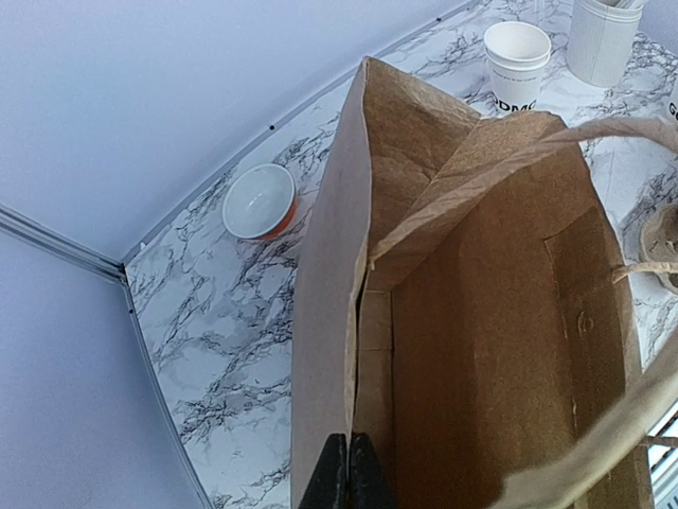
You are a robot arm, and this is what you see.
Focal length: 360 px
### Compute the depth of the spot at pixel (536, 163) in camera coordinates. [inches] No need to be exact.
7 in

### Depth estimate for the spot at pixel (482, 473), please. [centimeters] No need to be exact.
19 cm

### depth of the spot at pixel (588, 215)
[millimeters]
162 mm

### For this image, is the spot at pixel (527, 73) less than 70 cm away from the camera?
Yes

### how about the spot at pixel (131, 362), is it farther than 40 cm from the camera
Yes

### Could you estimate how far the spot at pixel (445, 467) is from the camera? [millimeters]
213 mm

